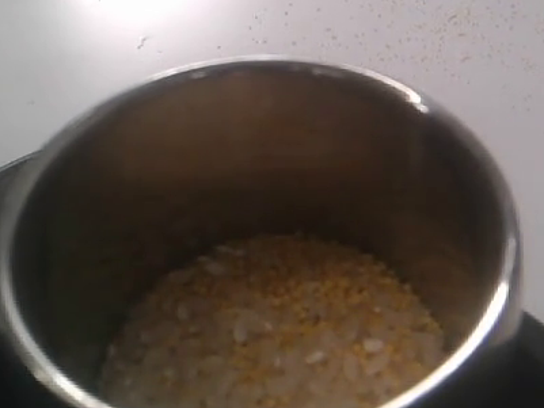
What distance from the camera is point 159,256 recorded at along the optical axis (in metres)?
0.138

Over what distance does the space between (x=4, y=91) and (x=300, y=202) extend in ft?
1.232

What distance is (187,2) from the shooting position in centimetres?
53.3

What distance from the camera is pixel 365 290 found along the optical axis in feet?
0.435

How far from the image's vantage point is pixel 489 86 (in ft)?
1.566

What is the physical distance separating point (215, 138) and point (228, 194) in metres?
0.014

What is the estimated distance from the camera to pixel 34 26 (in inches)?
19.76

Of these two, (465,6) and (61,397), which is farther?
(465,6)

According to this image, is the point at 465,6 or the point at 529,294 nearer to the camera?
the point at 529,294

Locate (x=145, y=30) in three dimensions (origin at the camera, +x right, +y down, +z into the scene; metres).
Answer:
(-0.096, -0.133, 0.505)

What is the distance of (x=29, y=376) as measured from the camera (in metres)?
0.086

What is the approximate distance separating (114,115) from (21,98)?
36.7cm

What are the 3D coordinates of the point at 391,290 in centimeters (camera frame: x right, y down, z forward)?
(2.3, 1.7, 13.1)

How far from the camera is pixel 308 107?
121 millimetres

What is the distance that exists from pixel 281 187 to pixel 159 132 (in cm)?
2.8

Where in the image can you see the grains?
[274,336]

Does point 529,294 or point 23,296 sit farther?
point 529,294

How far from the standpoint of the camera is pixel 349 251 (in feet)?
0.453
